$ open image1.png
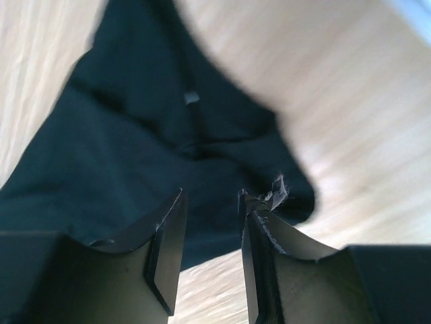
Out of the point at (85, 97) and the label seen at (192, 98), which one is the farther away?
The point at (85, 97)
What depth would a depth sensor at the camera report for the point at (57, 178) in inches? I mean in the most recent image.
Approximately 13.2 inches
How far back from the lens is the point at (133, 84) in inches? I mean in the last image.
Approximately 9.2 inches
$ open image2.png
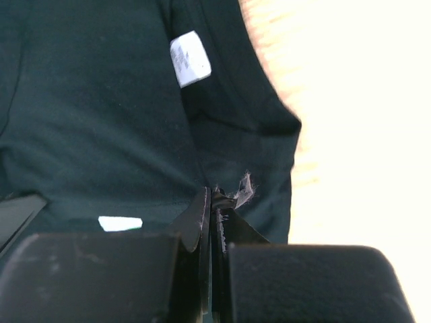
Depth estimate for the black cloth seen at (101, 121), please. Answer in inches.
Approximately 8.3 inches
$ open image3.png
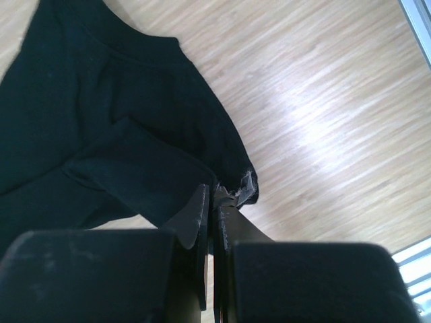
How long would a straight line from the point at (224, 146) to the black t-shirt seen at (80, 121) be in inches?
Approximately 6.1 inches
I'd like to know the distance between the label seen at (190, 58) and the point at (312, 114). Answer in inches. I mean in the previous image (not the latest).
Approximately 3.7 inches
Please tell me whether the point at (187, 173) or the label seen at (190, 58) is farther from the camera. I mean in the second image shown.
The point at (187, 173)
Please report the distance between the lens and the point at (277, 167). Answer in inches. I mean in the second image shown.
Approximately 7.9 inches
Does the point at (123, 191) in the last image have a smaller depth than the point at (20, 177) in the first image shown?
Yes
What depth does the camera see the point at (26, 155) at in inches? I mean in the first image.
Approximately 13.1 inches
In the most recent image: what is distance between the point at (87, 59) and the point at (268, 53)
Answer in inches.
Approximately 7.2 inches
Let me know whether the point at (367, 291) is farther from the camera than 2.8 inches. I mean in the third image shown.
No
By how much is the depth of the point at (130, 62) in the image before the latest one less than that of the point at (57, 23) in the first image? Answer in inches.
1.7 inches
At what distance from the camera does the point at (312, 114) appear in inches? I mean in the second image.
Approximately 7.3 inches
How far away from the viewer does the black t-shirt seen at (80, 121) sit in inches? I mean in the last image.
Approximately 11.1 inches
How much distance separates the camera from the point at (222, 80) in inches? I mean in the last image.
Approximately 10.6 inches
